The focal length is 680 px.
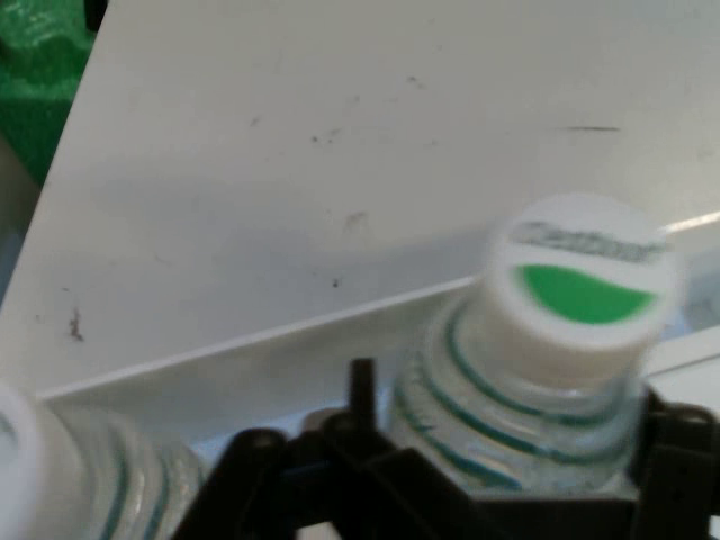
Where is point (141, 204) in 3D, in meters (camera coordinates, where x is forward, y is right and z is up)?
(0.357, -0.114, 0.034)

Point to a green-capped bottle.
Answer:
(561, 339)

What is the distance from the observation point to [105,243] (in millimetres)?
344

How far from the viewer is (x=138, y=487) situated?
12.9 centimetres

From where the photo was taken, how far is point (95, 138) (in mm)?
380

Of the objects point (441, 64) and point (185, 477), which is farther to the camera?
point (441, 64)

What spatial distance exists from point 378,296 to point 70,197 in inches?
6.76

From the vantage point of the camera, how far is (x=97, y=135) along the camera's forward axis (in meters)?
0.382

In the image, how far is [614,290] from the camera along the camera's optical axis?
0.376 ft

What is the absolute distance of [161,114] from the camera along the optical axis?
1.279 ft

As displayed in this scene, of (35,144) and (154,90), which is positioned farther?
(35,144)

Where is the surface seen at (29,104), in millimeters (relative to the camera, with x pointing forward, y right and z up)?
(530, -255, 128)

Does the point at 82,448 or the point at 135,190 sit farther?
the point at 135,190

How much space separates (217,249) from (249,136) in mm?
75

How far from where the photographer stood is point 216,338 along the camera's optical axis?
1.037ft

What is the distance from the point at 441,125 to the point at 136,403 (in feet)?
0.747

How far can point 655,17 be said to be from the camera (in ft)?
1.384

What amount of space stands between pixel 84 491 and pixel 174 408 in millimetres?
143
